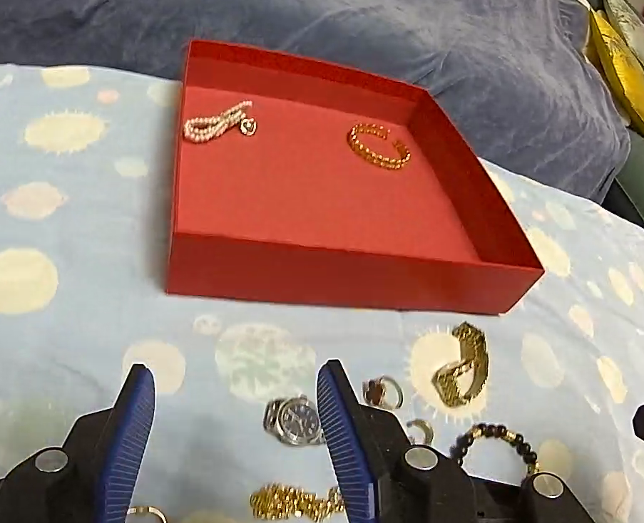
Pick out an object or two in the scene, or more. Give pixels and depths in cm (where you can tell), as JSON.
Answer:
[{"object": "black bead bracelet", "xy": [496, 440]}, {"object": "orange bead bracelet", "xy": [380, 146]}, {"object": "silver watch", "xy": [297, 420], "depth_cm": 20.2}, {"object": "gold chain", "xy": [293, 502]}, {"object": "red tray", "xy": [350, 273], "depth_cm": 23.5}, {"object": "pearl bracelet", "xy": [220, 123]}]

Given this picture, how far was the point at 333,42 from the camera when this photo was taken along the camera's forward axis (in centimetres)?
75.8

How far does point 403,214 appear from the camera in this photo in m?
0.347

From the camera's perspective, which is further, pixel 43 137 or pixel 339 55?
pixel 339 55

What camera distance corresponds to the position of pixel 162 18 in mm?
661

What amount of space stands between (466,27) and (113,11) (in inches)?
32.35

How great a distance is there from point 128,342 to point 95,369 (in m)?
0.022

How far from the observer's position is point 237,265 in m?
0.214

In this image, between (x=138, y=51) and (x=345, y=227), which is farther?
(x=138, y=51)

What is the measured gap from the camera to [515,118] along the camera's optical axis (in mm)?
925

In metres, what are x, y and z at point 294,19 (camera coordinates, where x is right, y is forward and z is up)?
(-0.034, 0.722, 0.441)

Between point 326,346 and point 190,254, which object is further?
point 326,346

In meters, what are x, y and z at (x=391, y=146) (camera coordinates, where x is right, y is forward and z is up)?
(0.069, 0.412, 0.109)

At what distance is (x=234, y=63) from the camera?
363mm

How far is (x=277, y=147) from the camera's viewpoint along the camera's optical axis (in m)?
0.348

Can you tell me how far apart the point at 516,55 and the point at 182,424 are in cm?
115.1

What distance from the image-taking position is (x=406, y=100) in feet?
1.404

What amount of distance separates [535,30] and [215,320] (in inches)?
53.93
